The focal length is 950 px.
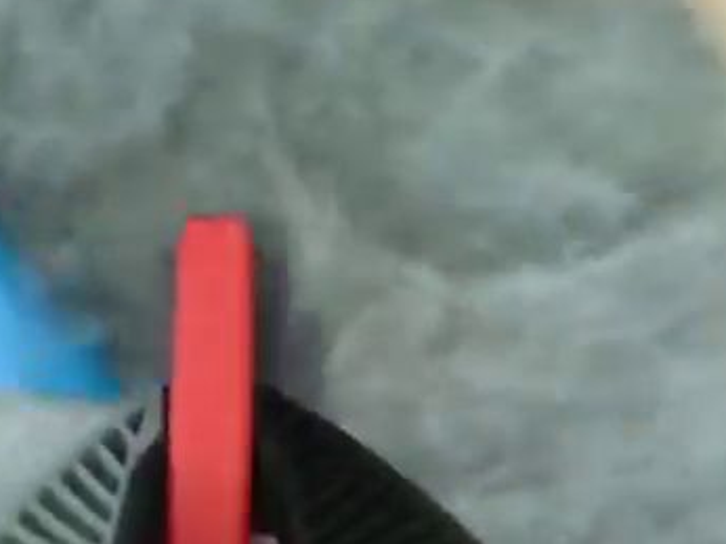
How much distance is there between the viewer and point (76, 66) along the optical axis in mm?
105

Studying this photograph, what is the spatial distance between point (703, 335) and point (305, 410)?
50mm

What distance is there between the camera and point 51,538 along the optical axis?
94 millimetres

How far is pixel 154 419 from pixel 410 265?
0.036 m

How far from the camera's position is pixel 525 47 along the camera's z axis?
106 mm

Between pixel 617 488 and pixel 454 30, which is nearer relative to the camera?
pixel 454 30

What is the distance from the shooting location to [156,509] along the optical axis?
0.353 feet

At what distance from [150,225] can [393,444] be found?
0.043m

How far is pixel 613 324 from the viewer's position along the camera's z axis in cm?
12.0

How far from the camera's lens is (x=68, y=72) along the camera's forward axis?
0.105 metres

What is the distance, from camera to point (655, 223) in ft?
0.378

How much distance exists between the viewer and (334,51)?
4.15 inches

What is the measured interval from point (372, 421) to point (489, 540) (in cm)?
2.5

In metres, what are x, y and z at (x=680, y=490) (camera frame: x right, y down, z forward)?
(0.042, 0.029, 0.130)

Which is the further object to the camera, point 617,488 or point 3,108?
point 617,488

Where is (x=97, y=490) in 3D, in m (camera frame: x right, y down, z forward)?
(-0.029, 0.024, 0.101)

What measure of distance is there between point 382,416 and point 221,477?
2.7 cm

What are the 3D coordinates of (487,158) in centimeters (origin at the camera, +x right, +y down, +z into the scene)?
(1.4, -1.3, 11.1)

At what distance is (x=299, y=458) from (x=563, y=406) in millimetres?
36

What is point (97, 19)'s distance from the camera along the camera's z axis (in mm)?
103

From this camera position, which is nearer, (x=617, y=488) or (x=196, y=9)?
(x=196, y=9)
